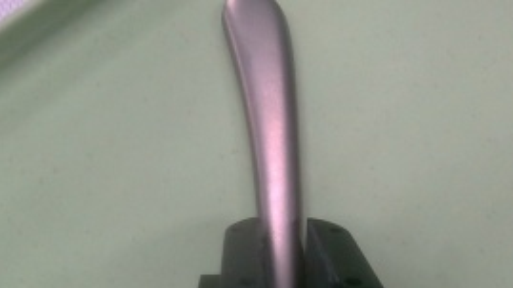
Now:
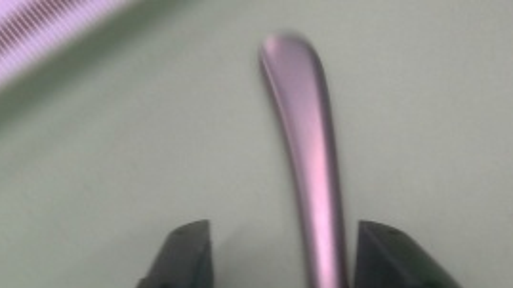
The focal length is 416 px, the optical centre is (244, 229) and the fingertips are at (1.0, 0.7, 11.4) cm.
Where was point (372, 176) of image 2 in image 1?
[335, 169]
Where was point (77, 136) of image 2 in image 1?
[30, 125]
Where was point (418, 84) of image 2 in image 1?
[396, 66]
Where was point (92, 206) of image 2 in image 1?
[49, 204]
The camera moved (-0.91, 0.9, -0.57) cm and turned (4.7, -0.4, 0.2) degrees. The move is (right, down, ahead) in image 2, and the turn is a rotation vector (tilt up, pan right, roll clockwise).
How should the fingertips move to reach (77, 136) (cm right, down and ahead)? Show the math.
Match in image 1: (30, 125)
Lens distortion: small
Without the rotation = (30, 125) rotated by (-4.7, 0.4, -0.2) degrees = (37, 162)
Shift in x = 37 − 77 = -40 px
Pixels from centre = 37 − 244 = -207 px
Depth = (focal length × move right − pixels from centre × move ahead) / shift = (416 × (-0.91) − (-207) × (-0.57)) / (-40) = (-378.56 − 117.99) / (-40) = -496.55 / (-40) = 12.4 cm
Right of the camera = (x − centre x) × depth / focal length = (77 − 244) × 12.4 / 416 = -5.0 cm
Down from the camera = (y − centre y) × depth / focal length = (136 − 229) × 12.4 / 416 = -2.8 cm
From the fingertips = (right, down, depth) − fingertips = (-5.0, -2.8, 12.4) − (1.0, 0.7, 11.4) = (-6.0, -3.5, 1.0) cm
Is that point where the fingertips would close? no
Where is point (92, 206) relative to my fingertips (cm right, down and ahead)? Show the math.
Match in image 1: (49, 204)
Lens distortion: small
Without the rotation = (49, 204) rotated by (-4.7, 0.4, -0.2) degrees = (53, 239)
Shift in x = 53 − 92 = -39 px
Pixels from centre = 53 − 244 = -191 px
Depth = (focal length × move right − pixels from centre × move ahead) / shift = (416 × (-0.91) − (-191) × (-0.57)) / (-39) = (-378.56 − 108.87) / (-39) = -487.43 / (-39) = 12.5 cm
Right of the camera = (x − centre x) × depth / focal length = (92 − 244) × 12.5 / 416 = -4.6 cm
Down from the camera = (y − centre y) × depth / focal length = (206 − 229) × 12.5 / 416 = -0.7 cm
From the fingertips = (right, down, depth) − fingertips = (-4.6, -0.7, 12.5) − (1.0, 0.7, 11.4) = (-5.6, -1.4, 1.1) cm
Is that point where the fingertips would close? no
